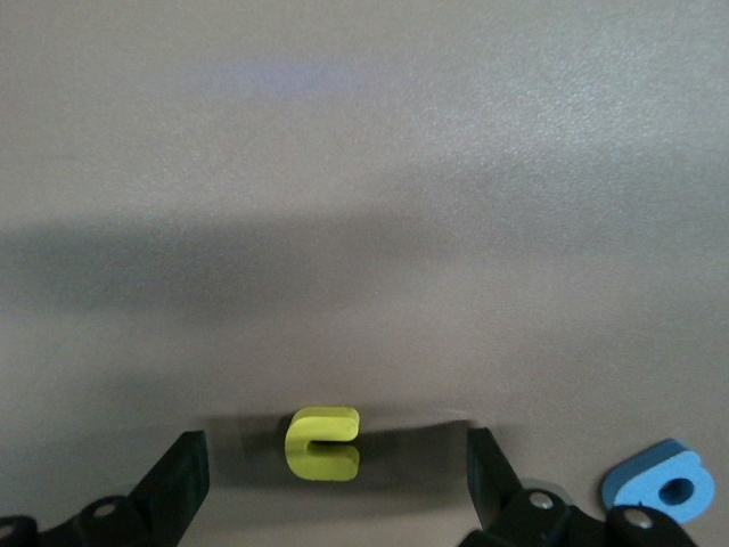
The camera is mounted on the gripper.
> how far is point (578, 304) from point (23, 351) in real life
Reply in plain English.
Measured in 3D, the distance from point (23, 351) to point (578, 304) is 18.8 centimetres.
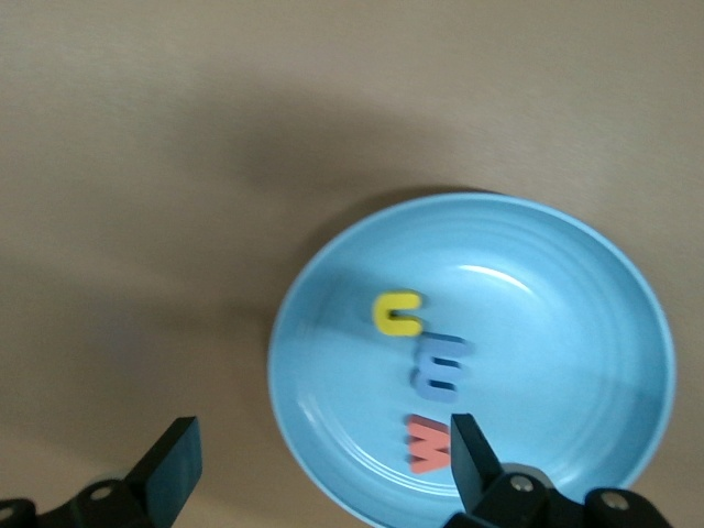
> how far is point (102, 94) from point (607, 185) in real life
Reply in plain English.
Measured in 3D, the distance from point (607, 185) to point (102, 94) is 26.2 centimetres.
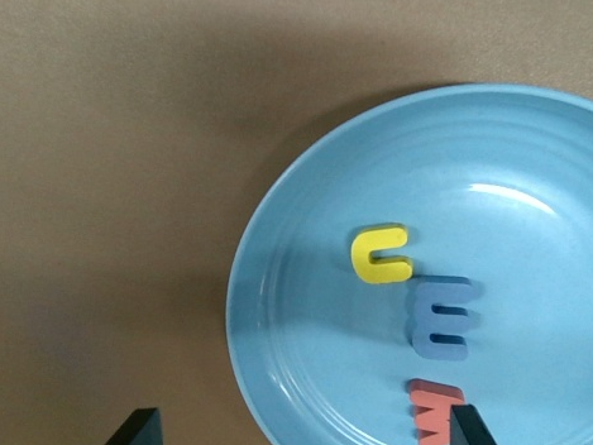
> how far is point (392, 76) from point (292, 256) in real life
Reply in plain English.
Measured in 3D, the distance from point (292, 256) to point (392, 76) is 8.3 centimetres.
